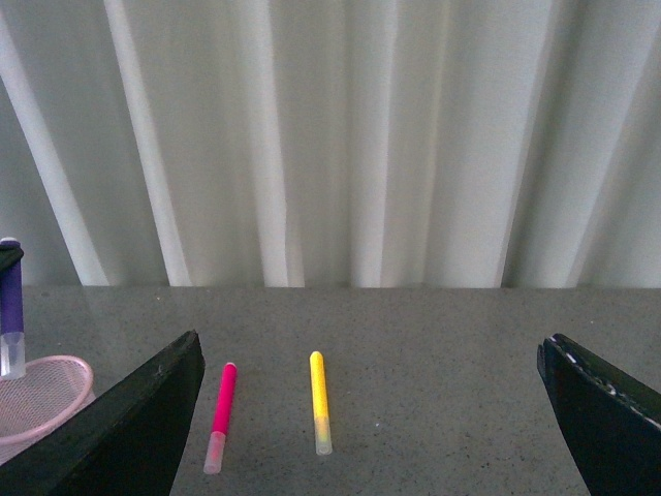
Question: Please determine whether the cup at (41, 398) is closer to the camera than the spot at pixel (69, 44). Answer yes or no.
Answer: Yes

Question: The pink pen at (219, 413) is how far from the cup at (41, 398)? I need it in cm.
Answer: 16.6 cm

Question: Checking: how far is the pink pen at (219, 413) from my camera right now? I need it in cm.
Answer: 42.8 cm

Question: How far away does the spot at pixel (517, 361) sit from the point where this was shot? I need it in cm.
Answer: 50.2 cm

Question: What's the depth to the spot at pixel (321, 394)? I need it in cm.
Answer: 44.9 cm

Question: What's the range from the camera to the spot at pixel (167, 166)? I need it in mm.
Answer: 553 mm

